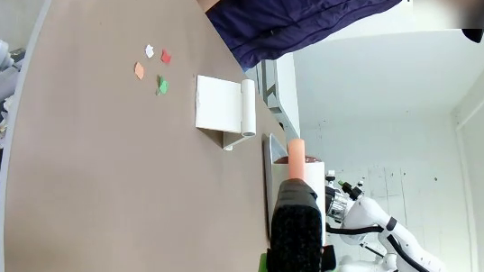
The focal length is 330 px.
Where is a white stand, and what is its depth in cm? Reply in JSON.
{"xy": [223, 102], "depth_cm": 58.5}
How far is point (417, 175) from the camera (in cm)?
385.0
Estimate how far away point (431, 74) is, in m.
3.155
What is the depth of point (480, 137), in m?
3.124
